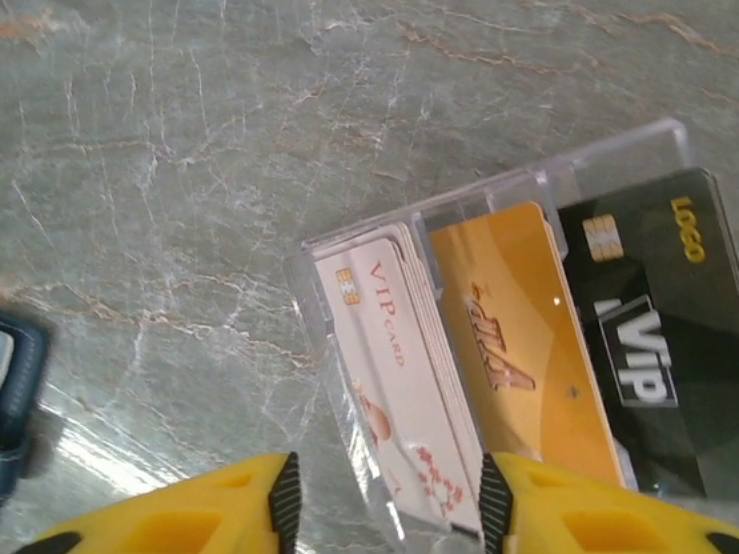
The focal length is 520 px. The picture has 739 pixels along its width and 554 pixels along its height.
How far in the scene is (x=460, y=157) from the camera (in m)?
0.187

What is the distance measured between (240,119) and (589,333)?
140 millimetres

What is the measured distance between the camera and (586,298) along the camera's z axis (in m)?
0.141

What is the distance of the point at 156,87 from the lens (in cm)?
19.3

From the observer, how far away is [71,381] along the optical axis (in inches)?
8.03

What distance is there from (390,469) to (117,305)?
0.390 feet

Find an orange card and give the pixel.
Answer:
(523, 338)

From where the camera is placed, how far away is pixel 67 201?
199mm

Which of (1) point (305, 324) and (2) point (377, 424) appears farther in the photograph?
(1) point (305, 324)

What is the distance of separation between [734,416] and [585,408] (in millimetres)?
35

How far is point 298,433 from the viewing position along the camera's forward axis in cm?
19.9

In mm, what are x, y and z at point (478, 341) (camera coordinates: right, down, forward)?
(32, 19, 151)

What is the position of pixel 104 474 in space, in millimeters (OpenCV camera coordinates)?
(-104, 78, 206)

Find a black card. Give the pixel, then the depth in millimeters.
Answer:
(663,338), 130 millimeters

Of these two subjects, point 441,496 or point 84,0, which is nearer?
point 441,496

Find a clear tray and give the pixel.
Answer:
[678, 132]

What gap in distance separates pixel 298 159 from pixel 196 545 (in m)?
0.144

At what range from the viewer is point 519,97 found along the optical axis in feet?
0.604

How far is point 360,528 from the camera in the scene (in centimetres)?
20.0

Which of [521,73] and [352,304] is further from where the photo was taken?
[521,73]
